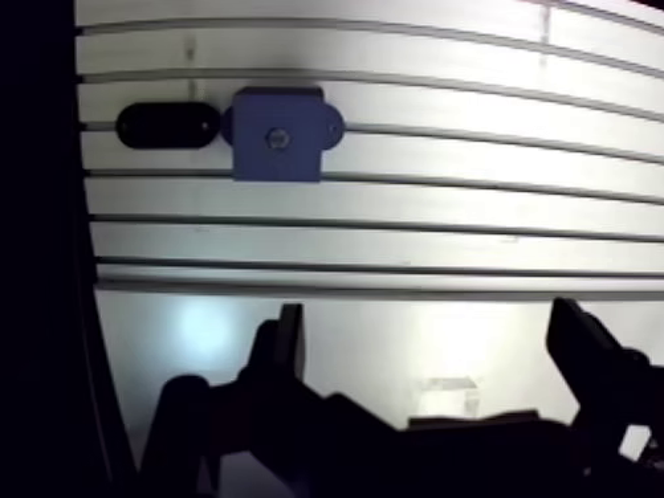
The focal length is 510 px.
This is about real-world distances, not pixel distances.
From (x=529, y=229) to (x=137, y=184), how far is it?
423 millimetres

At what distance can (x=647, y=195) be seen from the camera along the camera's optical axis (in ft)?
1.699

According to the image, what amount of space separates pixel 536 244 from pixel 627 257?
13.4cm

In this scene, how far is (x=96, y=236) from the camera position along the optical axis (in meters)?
0.516

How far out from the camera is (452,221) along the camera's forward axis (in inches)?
20.57

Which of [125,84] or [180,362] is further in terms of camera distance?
[180,362]

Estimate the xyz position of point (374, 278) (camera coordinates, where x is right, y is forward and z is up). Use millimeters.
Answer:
(46, 547, -32)

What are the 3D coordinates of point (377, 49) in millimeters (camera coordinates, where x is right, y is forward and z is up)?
(42, 450, 187)

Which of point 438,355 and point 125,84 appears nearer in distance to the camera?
point 125,84

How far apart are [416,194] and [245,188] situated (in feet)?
0.564

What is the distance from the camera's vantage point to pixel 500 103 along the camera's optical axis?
0.473 m

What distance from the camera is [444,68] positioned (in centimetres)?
45.8

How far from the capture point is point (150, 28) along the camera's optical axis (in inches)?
17.24

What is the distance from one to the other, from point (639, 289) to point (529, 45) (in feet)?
1.121

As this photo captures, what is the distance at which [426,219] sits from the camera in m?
0.520

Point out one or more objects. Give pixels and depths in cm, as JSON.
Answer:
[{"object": "blue block", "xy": [260, 156], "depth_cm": 41.9}]

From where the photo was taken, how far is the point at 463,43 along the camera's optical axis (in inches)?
17.63

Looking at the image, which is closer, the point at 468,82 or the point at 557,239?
the point at 468,82
